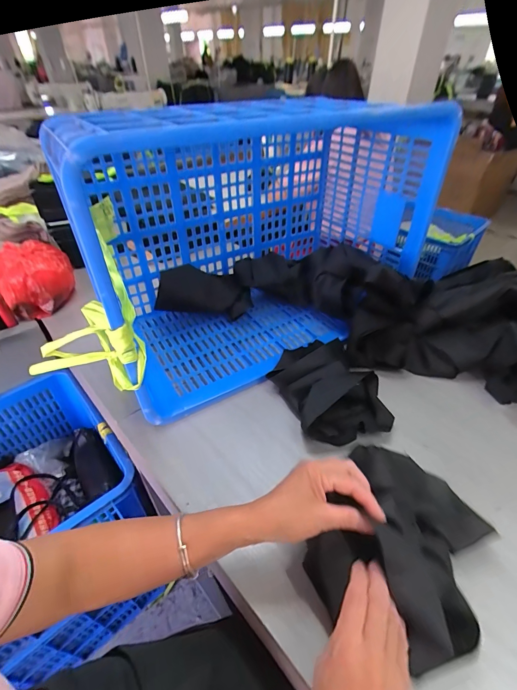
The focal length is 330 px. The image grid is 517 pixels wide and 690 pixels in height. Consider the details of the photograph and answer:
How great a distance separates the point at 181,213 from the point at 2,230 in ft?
2.113

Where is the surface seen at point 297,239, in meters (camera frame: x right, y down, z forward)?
(0.103, -0.279, 0.881)

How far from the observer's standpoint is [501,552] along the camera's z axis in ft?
1.365

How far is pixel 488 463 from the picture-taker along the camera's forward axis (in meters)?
0.514

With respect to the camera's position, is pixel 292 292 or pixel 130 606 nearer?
pixel 292 292

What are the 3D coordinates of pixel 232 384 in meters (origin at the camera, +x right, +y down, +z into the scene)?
(-0.048, 0.073, 0.611)

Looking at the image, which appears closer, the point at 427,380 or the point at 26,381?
the point at 427,380

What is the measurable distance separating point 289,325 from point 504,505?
479 mm

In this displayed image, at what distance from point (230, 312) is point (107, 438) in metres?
0.372

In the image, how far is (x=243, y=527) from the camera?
1.114 feet

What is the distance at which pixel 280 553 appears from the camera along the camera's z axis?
415 mm

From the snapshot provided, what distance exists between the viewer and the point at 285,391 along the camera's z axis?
59.9 cm

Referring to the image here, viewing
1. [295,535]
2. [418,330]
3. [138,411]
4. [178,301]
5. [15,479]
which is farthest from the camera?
[15,479]

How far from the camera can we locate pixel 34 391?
817mm

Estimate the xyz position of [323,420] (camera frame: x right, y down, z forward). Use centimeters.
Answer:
(11.1, 13.0, 57.0)

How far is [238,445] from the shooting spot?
1.846 feet

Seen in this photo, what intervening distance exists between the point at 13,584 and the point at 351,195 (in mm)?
847

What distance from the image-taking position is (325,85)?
1120 mm

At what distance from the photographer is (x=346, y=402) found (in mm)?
575

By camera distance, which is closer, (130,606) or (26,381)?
(26,381)

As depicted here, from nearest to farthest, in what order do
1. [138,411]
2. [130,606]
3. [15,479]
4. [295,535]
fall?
[295,535] < [138,411] < [15,479] < [130,606]

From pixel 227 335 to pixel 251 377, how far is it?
0.427 feet

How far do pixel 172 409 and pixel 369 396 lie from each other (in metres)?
0.336
